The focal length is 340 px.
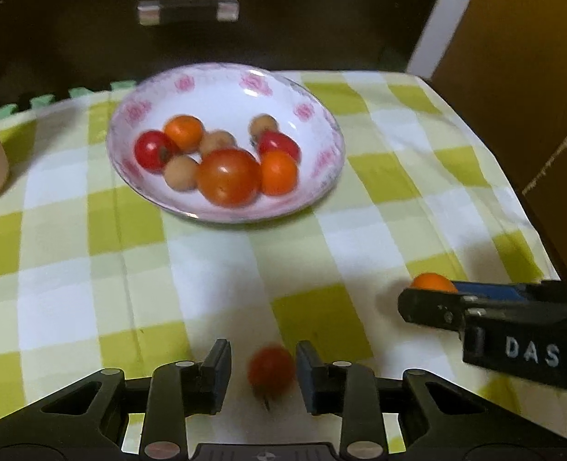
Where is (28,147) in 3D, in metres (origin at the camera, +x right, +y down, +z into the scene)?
(-0.230, -0.084, 0.245)

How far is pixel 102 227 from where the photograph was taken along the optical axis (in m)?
0.222

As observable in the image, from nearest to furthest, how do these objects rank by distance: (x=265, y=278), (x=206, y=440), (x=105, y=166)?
(x=206, y=440) < (x=265, y=278) < (x=105, y=166)

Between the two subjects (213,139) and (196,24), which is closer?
(213,139)

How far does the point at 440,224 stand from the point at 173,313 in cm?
23.6

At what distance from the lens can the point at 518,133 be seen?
663 mm

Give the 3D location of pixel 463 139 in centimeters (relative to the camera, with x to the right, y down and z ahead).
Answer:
(21.1, -11.1, 35.5)

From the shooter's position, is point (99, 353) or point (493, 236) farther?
point (493, 236)

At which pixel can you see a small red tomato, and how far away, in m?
(271, 371), 0.190 m

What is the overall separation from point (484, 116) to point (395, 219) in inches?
27.94

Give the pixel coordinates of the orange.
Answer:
[432, 281]

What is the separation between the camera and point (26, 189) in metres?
0.223

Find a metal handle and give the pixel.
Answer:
(189, 9)

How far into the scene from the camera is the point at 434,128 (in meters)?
0.358

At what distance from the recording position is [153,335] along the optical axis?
0.189 m

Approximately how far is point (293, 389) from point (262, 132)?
19.0cm

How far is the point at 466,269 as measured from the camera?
0.878 ft

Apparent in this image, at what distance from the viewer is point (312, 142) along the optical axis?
288 mm

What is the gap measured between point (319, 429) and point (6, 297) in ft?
0.734

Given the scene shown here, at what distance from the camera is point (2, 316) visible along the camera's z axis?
0.165m
